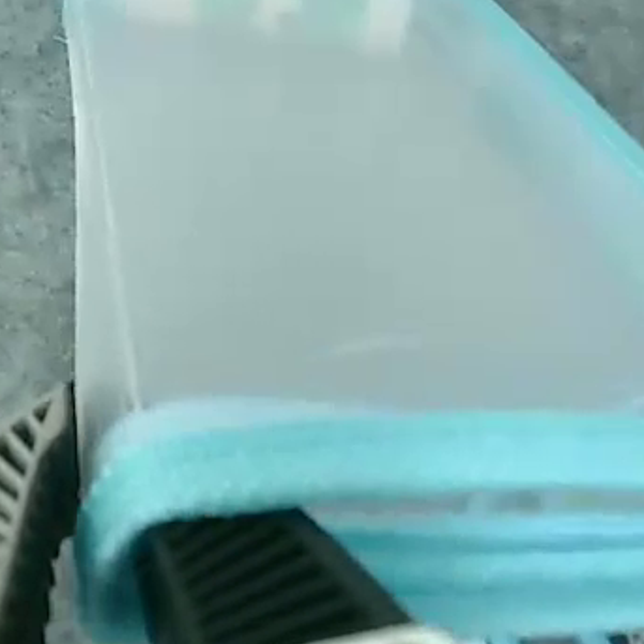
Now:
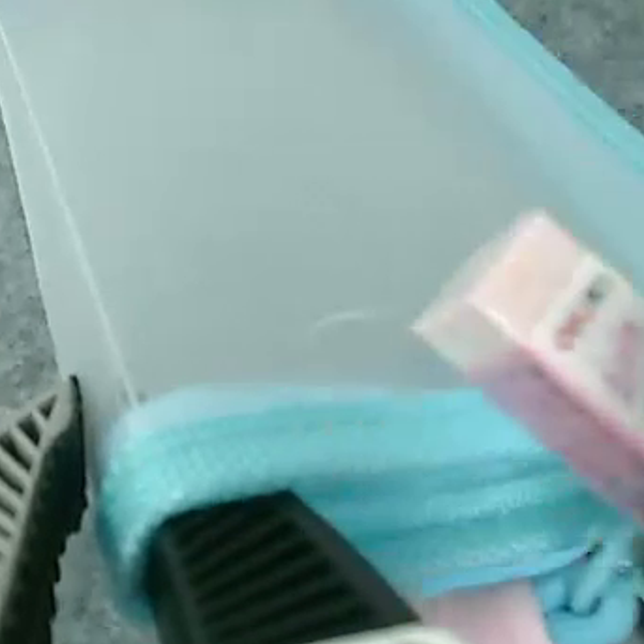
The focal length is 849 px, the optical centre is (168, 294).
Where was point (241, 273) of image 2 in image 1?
[325, 320]
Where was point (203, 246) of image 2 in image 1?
[289, 291]
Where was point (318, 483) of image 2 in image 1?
moved
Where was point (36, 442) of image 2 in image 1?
on the gripper
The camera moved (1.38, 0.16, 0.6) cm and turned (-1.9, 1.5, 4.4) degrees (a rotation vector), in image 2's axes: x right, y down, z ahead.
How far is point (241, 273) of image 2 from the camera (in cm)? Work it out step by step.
Match in image 1: (325, 320)
Lens distortion: small
With the camera's turn undone = (325, 320) rotated by (1.9, -1.5, -4.4) degrees = (303, 281)
Shift in x = 303 − 241 = 62 px
Pixels from centre = 303 − 168 = 135 px
Depth = (focal length × move right − pixels from centre × move ahead) ÷ shift = (849 × 1.38 − 135 × 0.6) ÷ 62 = (1171.62 − 81) ÷ 62 = 1090.62 ÷ 62 = 17.6 cm
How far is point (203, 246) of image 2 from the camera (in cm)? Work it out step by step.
Match in image 1: (289, 291)
Lens distortion: small
With the camera's turn undone = (289, 291) rotated by (1.9, -1.5, -4.4) degrees = (265, 255)
Shift in x = 265 − 203 = 62 px
Pixels from centre = 265 − 168 = 97 px
Depth = (focal length × move right − pixels from centre × move ahead) ÷ shift = (849 × 1.38 − 97 × 0.6) ÷ 62 = (1171.62 − 58.2) ÷ 62 = 1113.42 ÷ 62 = 18.0 cm
